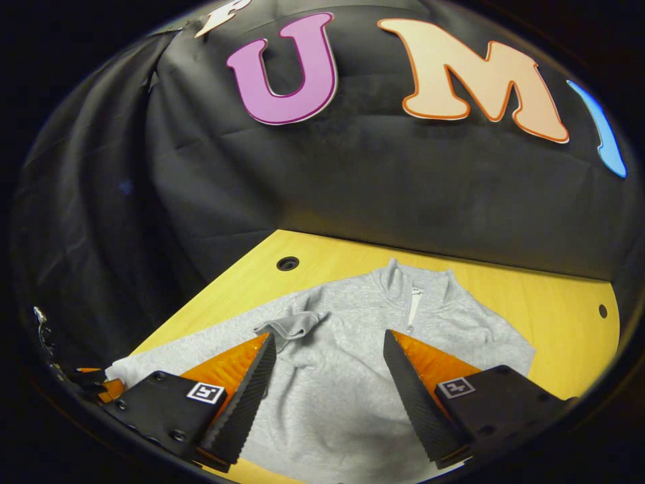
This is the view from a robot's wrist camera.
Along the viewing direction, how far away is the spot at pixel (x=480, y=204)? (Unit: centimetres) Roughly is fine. 33 centimetres.
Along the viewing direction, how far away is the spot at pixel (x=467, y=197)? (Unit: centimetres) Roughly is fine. 34 centimetres.
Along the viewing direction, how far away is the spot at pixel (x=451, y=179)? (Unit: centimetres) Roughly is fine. 33 centimetres.
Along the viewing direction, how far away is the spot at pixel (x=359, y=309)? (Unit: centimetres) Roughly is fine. 34 centimetres.
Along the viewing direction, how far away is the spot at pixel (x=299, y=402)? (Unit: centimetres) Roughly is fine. 20 centimetres.
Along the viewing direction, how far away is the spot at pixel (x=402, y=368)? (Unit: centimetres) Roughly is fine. 10 centimetres.
